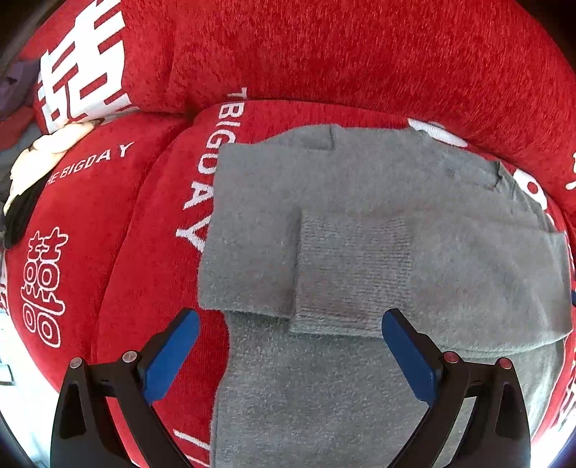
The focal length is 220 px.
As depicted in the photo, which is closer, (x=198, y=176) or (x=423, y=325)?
(x=423, y=325)

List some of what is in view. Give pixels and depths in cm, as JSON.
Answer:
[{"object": "ribbed cuff", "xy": [353, 273], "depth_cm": 13.3}, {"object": "red plush sofa cushion", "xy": [119, 223], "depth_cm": 21.4}]

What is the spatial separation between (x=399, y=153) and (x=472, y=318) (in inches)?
6.35

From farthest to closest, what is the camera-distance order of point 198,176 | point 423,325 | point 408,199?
point 198,176, point 408,199, point 423,325

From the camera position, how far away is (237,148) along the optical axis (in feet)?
0.616

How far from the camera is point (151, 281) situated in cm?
16.7

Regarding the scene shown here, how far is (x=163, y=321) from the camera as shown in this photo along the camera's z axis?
0.151 metres

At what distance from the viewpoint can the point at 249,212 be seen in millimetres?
154

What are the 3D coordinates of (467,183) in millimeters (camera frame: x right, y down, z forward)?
(188, -64, 172)

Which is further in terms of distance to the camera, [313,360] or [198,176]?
[198,176]

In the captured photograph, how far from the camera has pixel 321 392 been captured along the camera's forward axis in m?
0.118

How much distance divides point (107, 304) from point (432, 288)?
302 millimetres

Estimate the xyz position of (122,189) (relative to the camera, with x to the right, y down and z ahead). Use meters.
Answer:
(-0.222, -0.073, 0.227)

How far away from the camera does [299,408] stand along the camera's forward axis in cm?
11.5

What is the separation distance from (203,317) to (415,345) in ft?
0.451

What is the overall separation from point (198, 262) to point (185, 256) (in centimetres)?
1.4

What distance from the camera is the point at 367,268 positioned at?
13.4 cm

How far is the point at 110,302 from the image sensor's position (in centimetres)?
17.3
